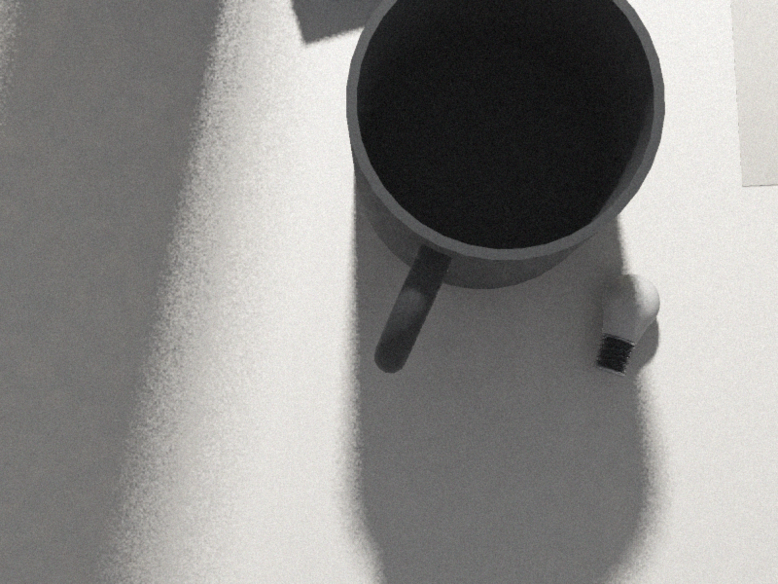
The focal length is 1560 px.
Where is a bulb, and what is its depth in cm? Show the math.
Pixel: (625, 319)
Edges: (608, 371), (640, 275)
Size in the image = √((640 - 608)² + (371 - 275)²) = 101 px
Real size ≈ 3.4 cm
Depth = focal length · real size / size in the image = 1560 · 3.4 / 101 = 52.5 cm
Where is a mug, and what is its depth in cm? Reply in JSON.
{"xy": [496, 138], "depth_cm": 53.4}
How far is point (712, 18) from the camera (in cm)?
54.1
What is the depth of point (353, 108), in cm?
42.8
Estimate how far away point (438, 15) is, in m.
0.484
